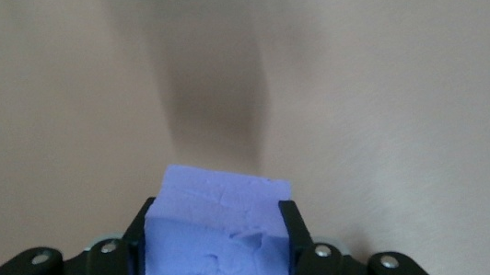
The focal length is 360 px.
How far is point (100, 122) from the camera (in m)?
0.278
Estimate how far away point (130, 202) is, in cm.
28.6
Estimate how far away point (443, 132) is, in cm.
23.5
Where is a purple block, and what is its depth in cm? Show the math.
Pixel: (215, 230)
Edges: (145, 236), (288, 252)
Size in the image = sqrt((288 - 145)^2 + (252 - 236)^2) = 144 px
True size ≈ 5.0 cm
Depth = focal length * true size / size in the image = 360 * 5.0 / 144 = 12.5 cm
